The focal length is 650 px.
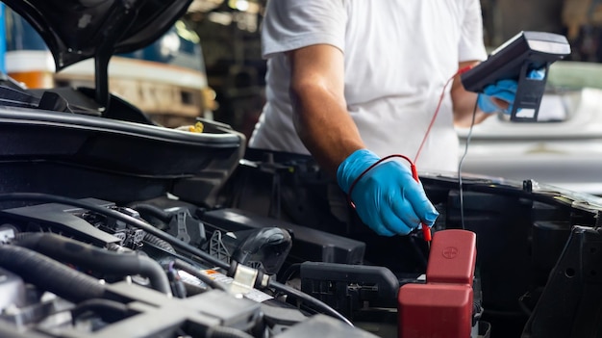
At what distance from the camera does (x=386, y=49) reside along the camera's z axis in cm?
184

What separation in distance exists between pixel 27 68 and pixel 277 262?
299 centimetres

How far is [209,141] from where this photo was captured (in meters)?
1.41

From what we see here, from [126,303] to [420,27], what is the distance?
1382 millimetres

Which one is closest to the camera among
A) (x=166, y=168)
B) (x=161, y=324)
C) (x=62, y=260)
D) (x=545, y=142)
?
(x=161, y=324)

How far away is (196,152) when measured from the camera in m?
1.41

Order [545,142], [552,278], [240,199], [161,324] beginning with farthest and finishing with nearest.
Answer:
1. [545,142]
2. [240,199]
3. [552,278]
4. [161,324]

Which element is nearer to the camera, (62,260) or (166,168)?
(62,260)

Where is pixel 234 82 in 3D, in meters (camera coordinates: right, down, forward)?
(-0.90, -1.17, 8.84)

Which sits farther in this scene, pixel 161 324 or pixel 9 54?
pixel 9 54

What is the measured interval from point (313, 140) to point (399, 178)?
364 mm

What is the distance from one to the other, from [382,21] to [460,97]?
1.47 ft

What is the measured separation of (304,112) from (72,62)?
2.22ft

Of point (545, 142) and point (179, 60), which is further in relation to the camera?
point (179, 60)

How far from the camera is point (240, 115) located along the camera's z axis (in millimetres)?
8188

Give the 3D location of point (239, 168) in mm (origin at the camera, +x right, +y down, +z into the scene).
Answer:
(-161, -3, 1730)

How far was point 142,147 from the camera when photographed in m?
1.28

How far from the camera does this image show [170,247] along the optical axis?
1.11 metres

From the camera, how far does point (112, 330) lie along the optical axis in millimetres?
663

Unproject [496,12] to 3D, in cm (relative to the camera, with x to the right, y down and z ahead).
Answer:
(241, -193, 806)

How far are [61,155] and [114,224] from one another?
0.21 meters

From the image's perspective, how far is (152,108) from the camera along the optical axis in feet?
15.4

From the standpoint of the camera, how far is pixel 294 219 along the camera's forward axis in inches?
65.9
